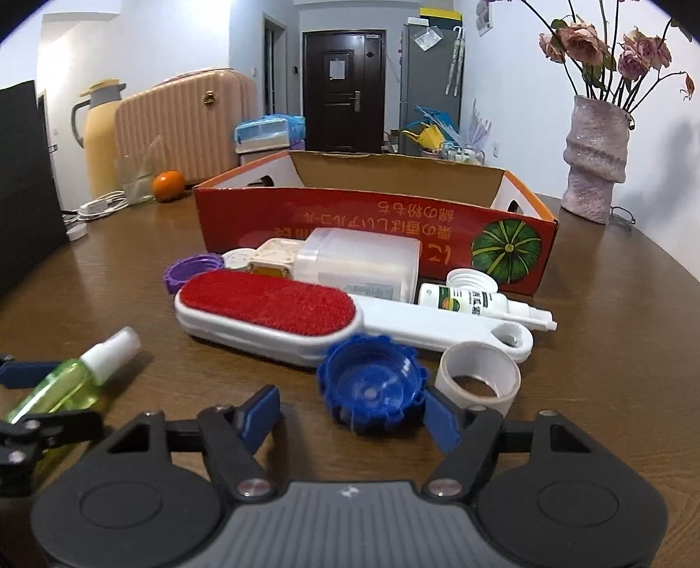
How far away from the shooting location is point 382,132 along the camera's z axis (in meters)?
4.135

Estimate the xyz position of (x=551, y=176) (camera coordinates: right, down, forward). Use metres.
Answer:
(0.757, -0.530, 0.987)

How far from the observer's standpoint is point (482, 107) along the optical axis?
1770 mm

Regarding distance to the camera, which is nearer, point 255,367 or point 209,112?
point 255,367

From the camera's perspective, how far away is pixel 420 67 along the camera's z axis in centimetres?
223.4

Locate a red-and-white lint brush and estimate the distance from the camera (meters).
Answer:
(271, 312), 0.184 meters

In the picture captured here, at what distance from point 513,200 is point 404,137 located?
2.835m

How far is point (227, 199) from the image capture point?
0.268 meters

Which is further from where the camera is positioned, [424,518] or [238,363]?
[238,363]

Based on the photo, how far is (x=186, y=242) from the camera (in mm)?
340

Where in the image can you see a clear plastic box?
(359, 262)

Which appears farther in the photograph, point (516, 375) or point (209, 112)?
point (209, 112)

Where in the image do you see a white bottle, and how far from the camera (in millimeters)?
[477, 303], 197 millimeters

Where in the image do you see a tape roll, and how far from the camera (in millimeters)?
[478,375], 175 millimeters

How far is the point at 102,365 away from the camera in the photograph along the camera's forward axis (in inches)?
6.01

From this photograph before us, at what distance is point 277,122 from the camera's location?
0.478m

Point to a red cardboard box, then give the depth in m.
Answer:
(376, 226), 0.253 m

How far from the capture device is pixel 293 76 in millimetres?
3525

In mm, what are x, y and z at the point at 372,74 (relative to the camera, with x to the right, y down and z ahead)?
(293, -3385, 3637)

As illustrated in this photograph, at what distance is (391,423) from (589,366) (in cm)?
15.7

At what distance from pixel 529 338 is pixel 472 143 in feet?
7.953

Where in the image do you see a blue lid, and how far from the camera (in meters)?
(371, 389), 0.158 meters

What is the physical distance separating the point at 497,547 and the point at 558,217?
581mm
